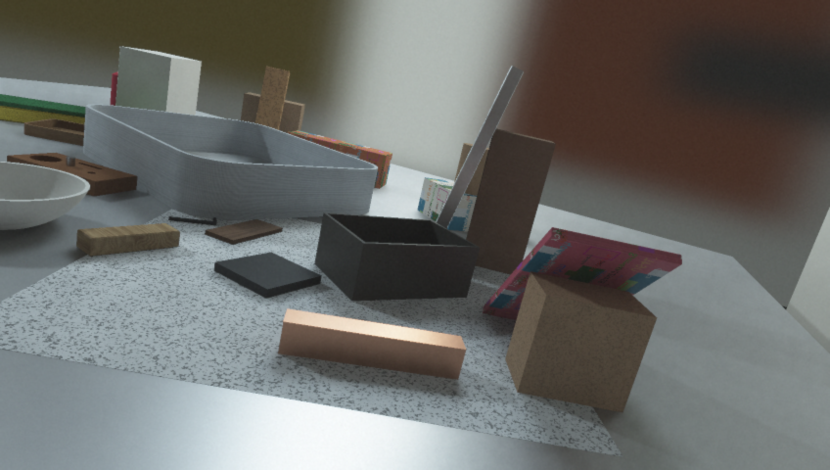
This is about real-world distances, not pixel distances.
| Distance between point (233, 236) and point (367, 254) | 14cm |
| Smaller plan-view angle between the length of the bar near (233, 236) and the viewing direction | 19° |
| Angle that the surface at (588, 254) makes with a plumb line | 49° |
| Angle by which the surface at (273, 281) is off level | 1° |
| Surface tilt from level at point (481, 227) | 90° |
